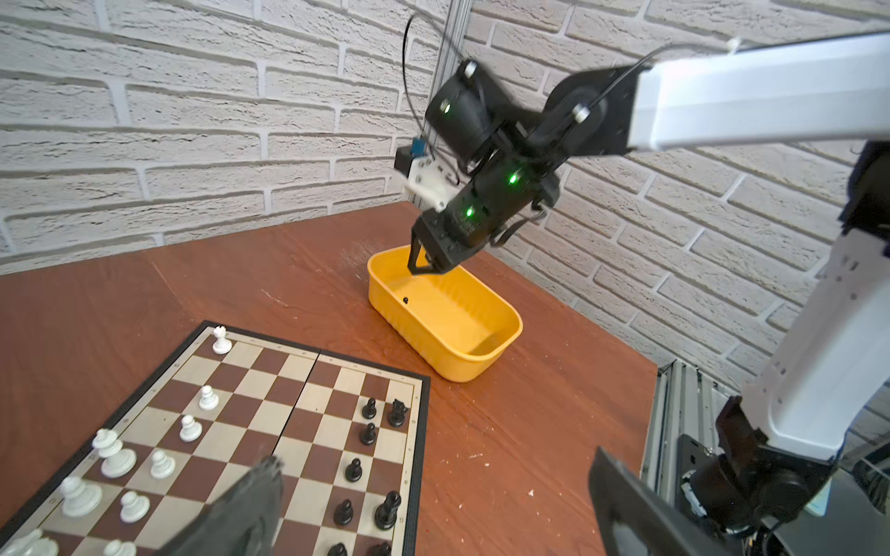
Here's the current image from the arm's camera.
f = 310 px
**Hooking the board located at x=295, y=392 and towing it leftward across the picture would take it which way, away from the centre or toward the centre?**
away from the centre

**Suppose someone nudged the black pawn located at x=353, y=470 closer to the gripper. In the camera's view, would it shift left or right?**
right

